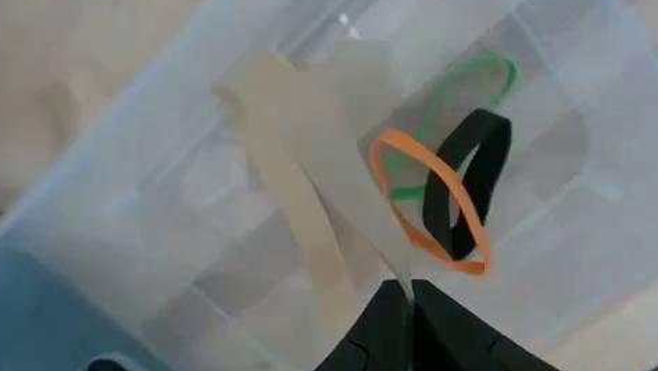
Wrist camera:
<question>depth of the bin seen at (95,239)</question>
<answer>The bin seen at (95,239) lies at roughly 199 millimetres from the camera.</answer>
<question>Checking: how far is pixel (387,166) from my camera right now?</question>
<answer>The scene depth at pixel (387,166) is 184 millimetres.</answer>
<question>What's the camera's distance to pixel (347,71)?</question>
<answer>The z-distance from the camera to pixel (347,71) is 176 millimetres.</answer>
